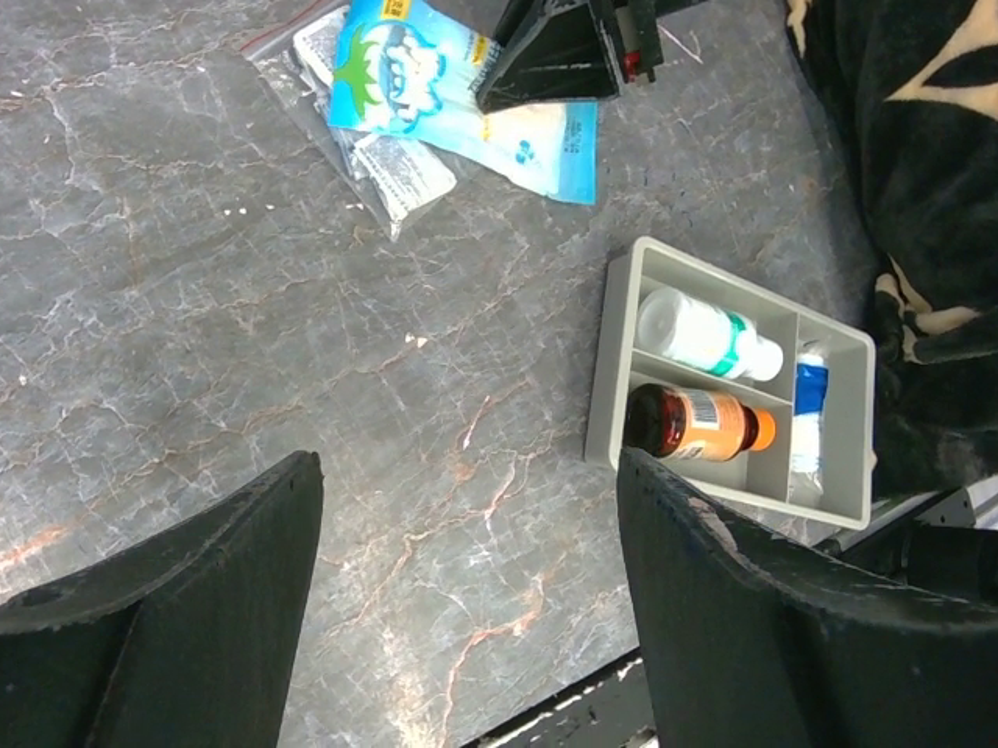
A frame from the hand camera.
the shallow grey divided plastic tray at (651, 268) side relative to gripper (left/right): right
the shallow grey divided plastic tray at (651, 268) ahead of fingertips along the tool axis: 23.9 cm
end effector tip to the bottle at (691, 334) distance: 28.4 cm
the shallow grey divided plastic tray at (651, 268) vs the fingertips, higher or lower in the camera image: higher
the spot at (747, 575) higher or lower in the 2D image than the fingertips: lower
